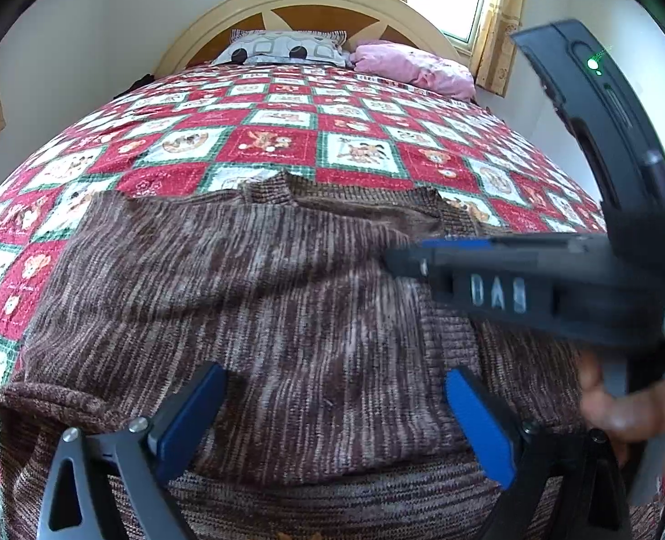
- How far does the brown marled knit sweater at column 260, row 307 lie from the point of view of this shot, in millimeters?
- approx. 125 millimeters
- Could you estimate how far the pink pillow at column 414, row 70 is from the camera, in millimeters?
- approx. 936 millimeters
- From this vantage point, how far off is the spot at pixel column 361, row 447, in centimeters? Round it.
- approx. 9 centimeters
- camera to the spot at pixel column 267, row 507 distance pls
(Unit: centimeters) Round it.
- approx. 7 centimeters
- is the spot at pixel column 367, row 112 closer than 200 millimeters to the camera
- nope
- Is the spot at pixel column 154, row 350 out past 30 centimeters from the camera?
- nope
